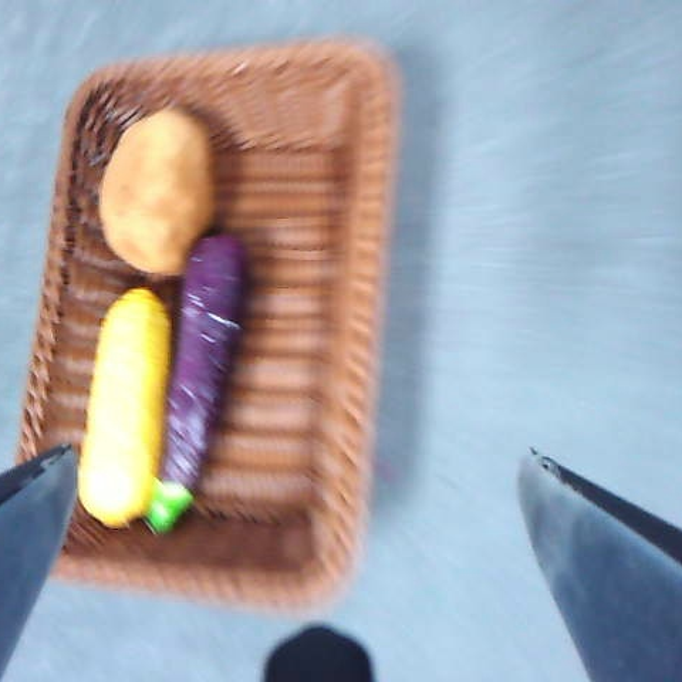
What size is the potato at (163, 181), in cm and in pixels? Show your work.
Physical span ≈ 8.7 cm
Edge pixels: (125, 258), (194, 120)
Span in the image = √((194 - 125)² + (258 - 120)²) = 154 px
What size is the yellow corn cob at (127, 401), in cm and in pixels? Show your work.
Physical span ≈ 13.4 cm
Edge pixels: (110, 526), (144, 288)
Span in the image = √((144 - 110)² + (526 - 288)²) = 240 px
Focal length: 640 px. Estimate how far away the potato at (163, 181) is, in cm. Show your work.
Distance from the camera = focal length × physical span / span in the image = 640 × 8.7 / 154 = 36.2 cm
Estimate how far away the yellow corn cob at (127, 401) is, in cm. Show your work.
Distance from the camera = focal length × physical span / span in the image = 640 × 13.4 / 240 = 35.7 cm
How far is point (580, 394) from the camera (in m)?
0.35
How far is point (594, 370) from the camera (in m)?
0.35
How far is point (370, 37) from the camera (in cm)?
40.8
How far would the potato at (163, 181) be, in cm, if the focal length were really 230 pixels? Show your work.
Distance from the camera = focal length × physical span / span in the image = 230 × 8.7 / 154 = 13.0 cm
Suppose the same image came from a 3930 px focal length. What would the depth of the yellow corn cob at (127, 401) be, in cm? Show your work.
Distance from the camera = focal length × physical span / span in the image = 3930 × 13.4 / 240 = 219.4 cm
